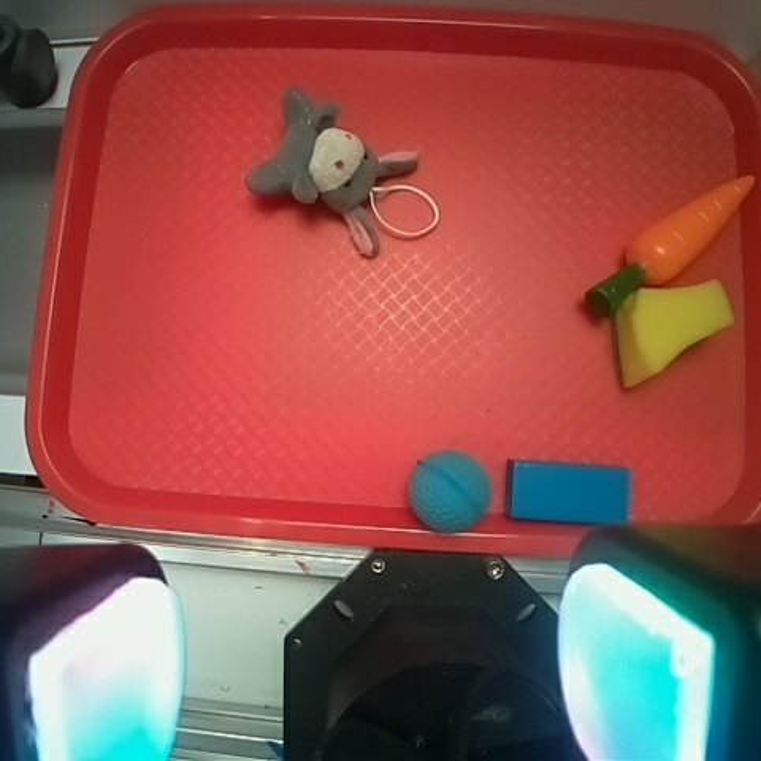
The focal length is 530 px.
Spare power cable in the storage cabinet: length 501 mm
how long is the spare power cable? The spare power cable is 501 mm long.
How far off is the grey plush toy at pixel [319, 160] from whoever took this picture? 25.9 cm
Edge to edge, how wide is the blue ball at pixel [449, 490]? 3.8 cm
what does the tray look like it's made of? Molded plastic
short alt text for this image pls Gripper view of assorted toys on a tray
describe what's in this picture A red tray holds a grey plush animal, a toy carrot, a yellow foam-like piece, a blue ball and a blue block, with gripper fingers at the bottom edge.
